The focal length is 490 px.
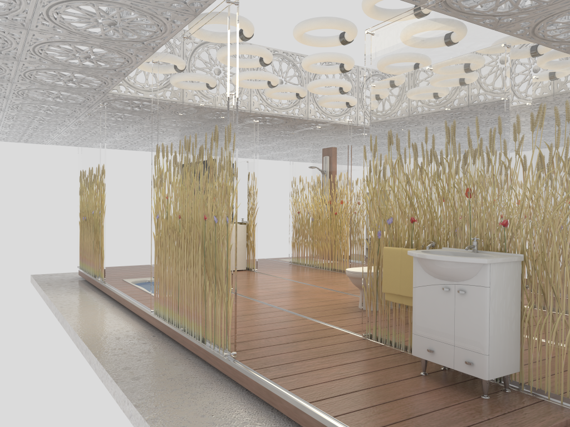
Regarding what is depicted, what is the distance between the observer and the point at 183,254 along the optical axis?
4.28 meters

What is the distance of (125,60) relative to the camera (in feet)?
18.7

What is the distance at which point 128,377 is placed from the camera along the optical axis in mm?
3646

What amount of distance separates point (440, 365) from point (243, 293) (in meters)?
3.30

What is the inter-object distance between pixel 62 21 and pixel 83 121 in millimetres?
3924

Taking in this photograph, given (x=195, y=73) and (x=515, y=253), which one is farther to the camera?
(x=195, y=73)

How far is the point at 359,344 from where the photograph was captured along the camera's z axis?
13.1 ft

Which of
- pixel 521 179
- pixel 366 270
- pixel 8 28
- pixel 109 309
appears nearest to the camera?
pixel 521 179

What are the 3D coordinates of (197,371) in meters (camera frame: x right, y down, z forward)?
(-0.67, 1.22, 3.80)

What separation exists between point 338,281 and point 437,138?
14.1 ft

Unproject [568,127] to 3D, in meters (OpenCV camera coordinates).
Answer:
(1.57, -0.48, 2.73)

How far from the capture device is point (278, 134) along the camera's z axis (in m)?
11.3

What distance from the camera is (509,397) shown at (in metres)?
2.89

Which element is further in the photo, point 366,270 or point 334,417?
point 366,270

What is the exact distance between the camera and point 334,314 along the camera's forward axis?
5106 mm

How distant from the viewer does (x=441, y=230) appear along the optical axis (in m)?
3.47

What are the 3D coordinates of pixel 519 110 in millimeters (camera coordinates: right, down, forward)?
(1412, -620, 2978)

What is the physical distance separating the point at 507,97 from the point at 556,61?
1.10ft

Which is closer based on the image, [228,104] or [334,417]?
[334,417]

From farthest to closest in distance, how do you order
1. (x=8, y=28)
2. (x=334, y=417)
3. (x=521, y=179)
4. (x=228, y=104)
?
(x=8, y=28)
(x=228, y=104)
(x=521, y=179)
(x=334, y=417)

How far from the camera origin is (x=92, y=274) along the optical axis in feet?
25.1

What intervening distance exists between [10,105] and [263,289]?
5.45 metres

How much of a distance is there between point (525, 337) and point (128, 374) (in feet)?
9.08
